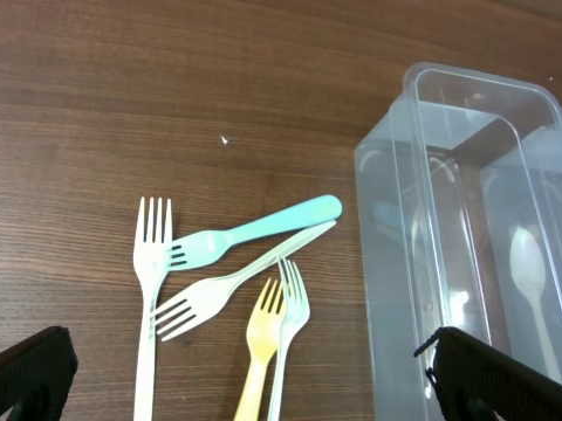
> From the camera's view, does putting your hand on the right side of the white fork at (150, 256) and pushing move the white fork at (150, 256) toward the yellow fork at (264, 326)?
1) yes 2) no
2)
> To get the white fork at (150, 256) out of the picture by the shortest sideways route, do I slide it left or right?
1) right 2) left
2)
